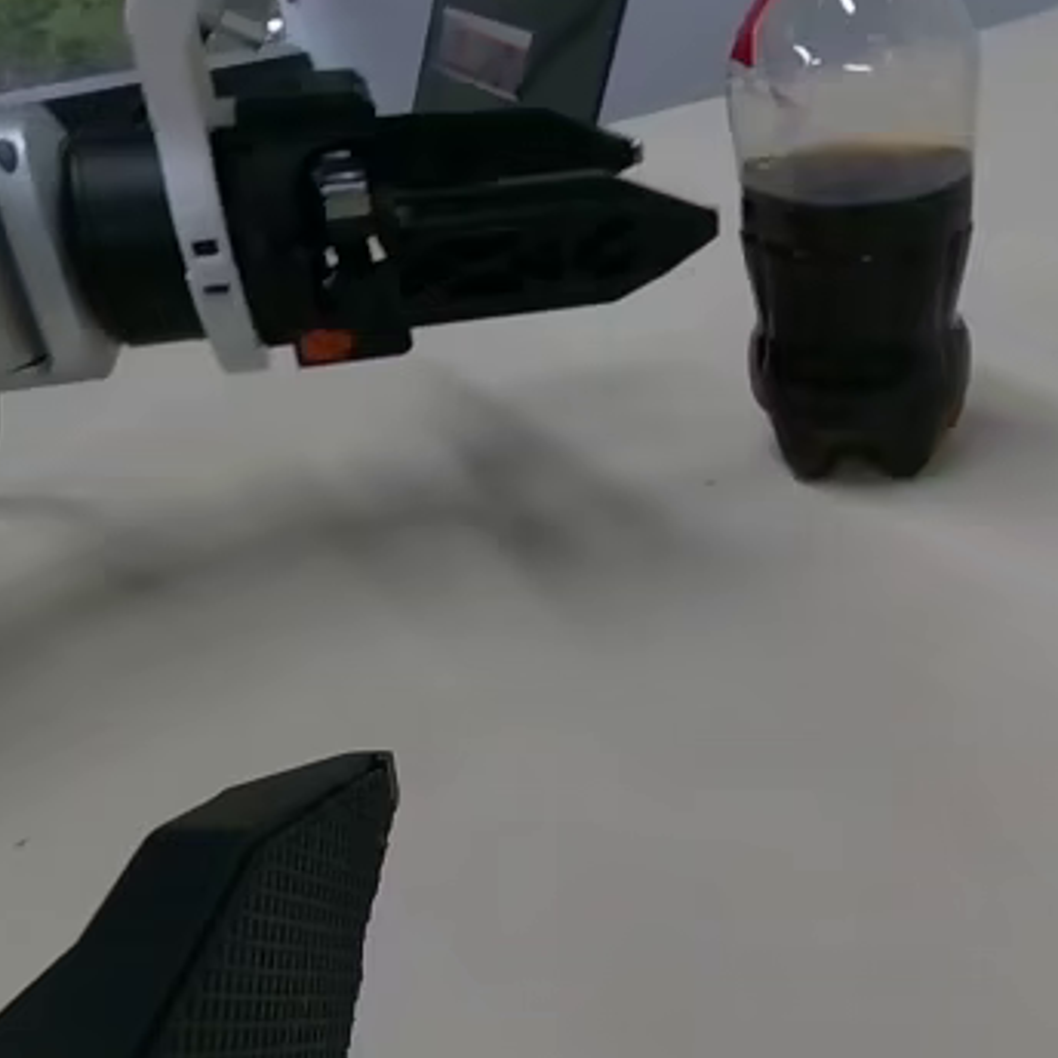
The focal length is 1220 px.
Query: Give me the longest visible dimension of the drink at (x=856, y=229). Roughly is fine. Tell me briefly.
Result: 0.08 m or so.
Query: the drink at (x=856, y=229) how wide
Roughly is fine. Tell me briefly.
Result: Around 0.05 m, I'd say.
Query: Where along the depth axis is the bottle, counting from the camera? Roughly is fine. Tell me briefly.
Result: Looks like 0.27 m.
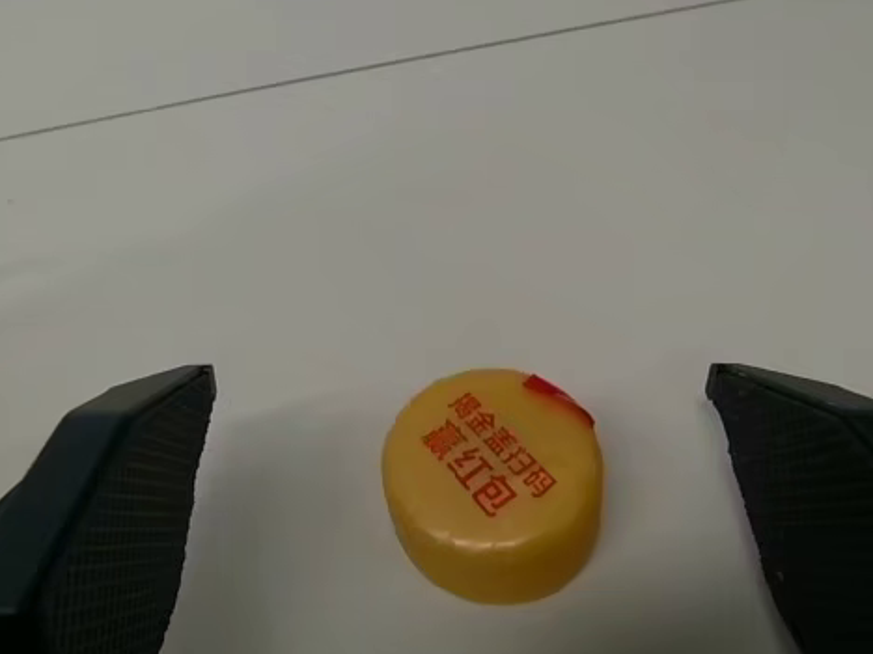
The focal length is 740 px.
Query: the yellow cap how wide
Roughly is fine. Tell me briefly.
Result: Around 0.03 m, I'd say.
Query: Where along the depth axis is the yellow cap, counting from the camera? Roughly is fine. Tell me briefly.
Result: Looks like 0.10 m.
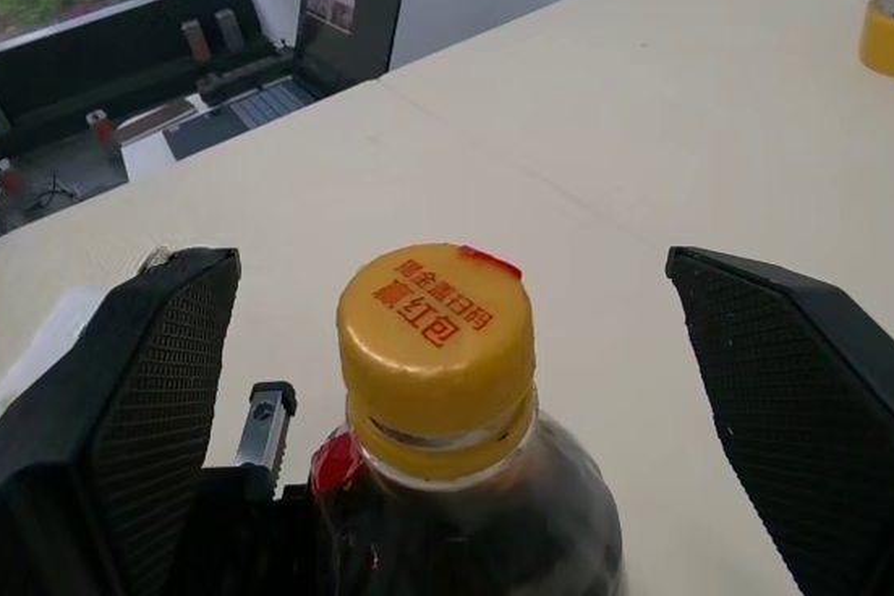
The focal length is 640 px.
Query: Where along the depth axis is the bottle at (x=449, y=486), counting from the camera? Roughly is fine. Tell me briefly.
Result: Looks like 0.09 m.
